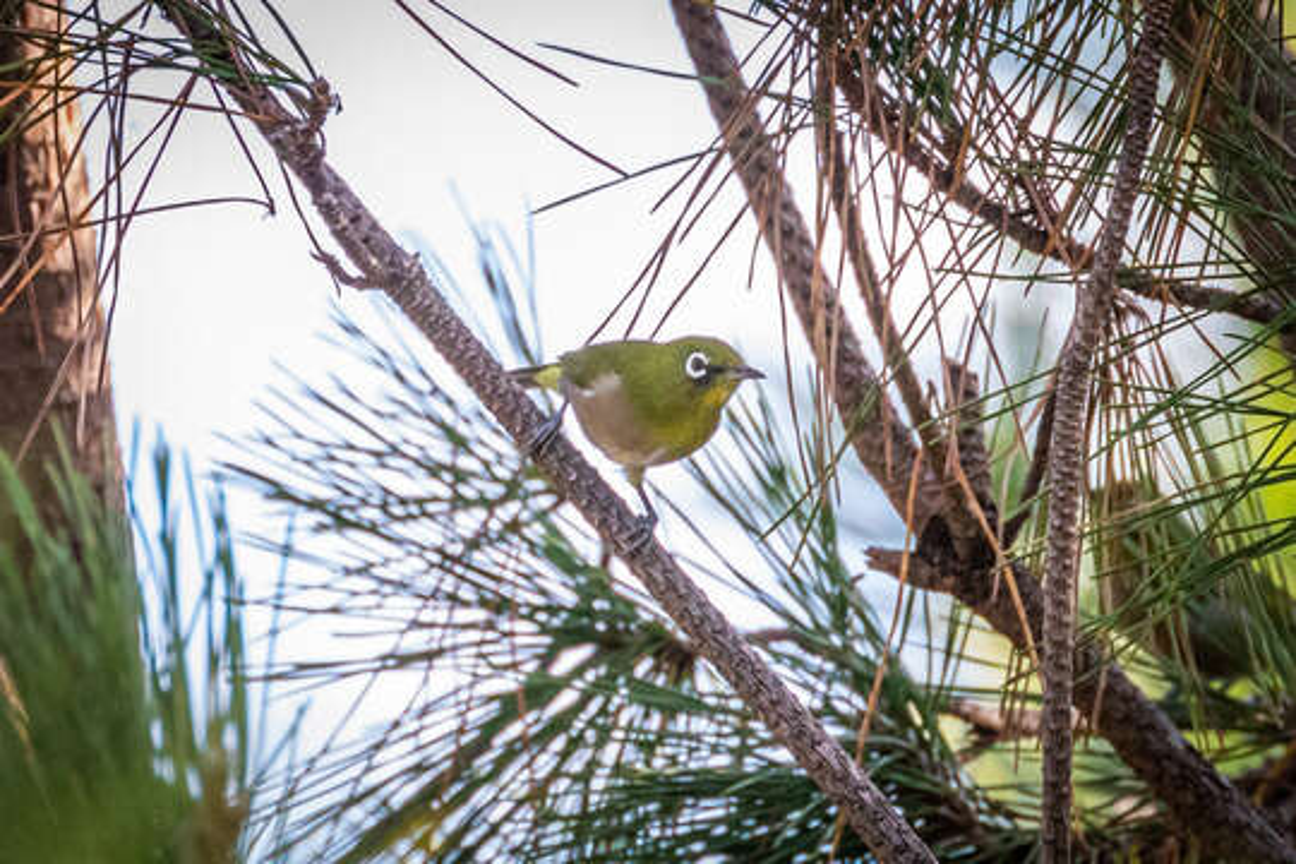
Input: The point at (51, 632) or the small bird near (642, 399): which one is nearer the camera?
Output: The point at (51, 632)
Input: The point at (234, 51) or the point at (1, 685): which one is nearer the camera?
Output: The point at (1, 685)
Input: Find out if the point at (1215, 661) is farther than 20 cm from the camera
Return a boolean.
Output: True
